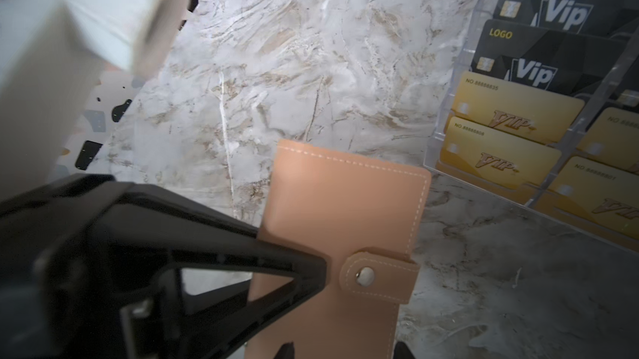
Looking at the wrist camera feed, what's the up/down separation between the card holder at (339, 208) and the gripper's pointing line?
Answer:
Up by 4.1 cm
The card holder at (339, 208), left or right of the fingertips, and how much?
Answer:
Left by 0.3 cm
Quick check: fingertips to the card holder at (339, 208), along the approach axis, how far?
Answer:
3.6 cm
